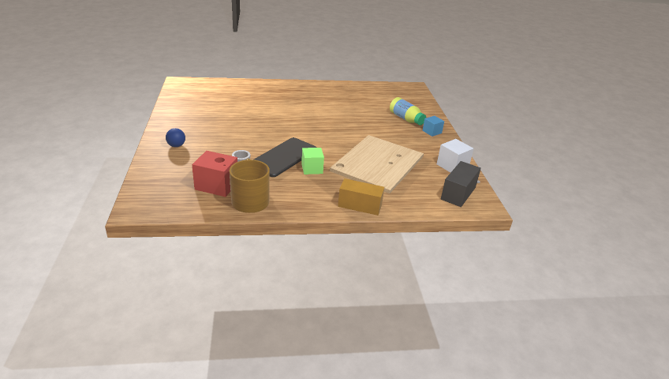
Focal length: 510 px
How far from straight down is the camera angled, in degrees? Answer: 56
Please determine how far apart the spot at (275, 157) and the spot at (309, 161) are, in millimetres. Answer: 93
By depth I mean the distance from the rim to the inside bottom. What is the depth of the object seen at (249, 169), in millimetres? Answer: 70
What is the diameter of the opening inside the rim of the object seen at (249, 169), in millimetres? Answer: 68
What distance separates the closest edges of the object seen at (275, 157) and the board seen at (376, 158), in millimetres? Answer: 67
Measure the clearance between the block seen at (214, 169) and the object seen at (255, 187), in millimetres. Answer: 14
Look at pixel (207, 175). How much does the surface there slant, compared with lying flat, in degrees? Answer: 90
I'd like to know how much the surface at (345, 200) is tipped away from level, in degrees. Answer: 90
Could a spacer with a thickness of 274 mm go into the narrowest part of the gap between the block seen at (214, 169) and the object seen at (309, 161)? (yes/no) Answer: no
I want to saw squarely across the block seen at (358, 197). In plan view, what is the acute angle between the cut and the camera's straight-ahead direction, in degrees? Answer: 15
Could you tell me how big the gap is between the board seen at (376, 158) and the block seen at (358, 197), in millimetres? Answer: 45
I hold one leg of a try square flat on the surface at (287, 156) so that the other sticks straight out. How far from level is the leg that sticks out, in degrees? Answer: 90
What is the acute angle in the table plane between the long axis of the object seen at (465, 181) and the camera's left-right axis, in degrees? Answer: 58
